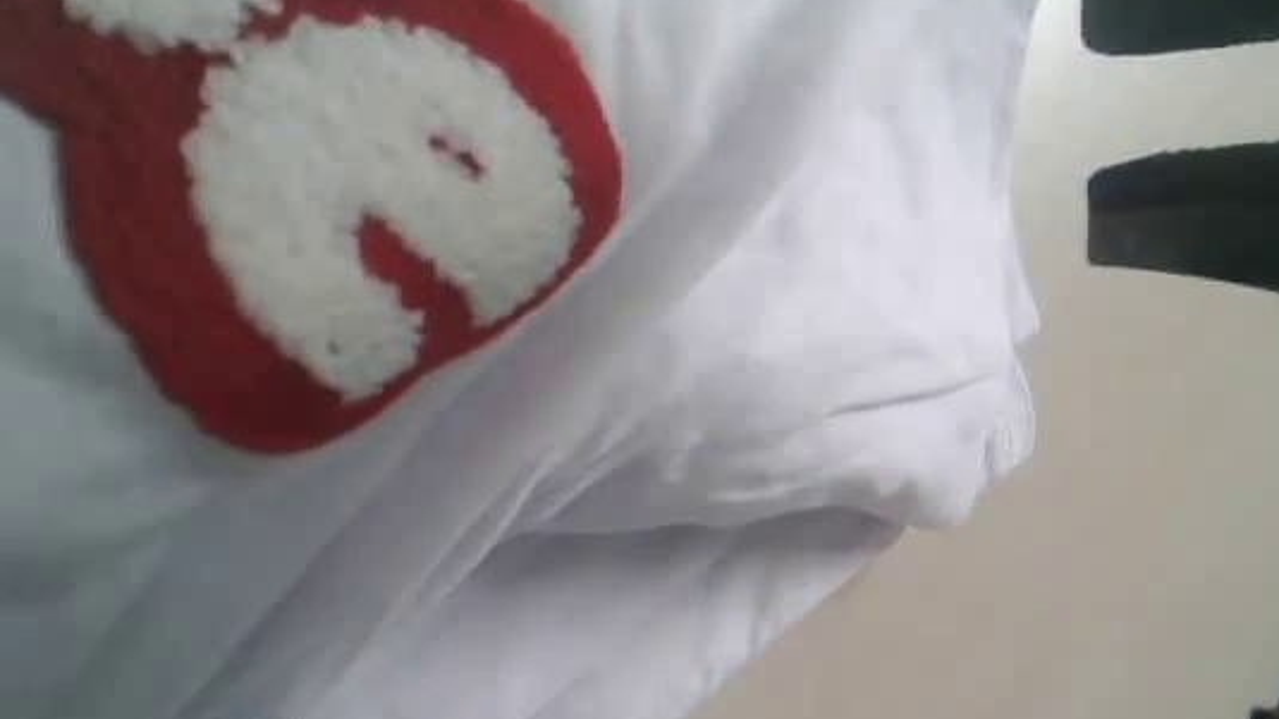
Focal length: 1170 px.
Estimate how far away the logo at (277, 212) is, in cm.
14.4
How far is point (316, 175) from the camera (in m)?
0.13
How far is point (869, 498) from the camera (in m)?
0.24
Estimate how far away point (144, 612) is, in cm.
12.7
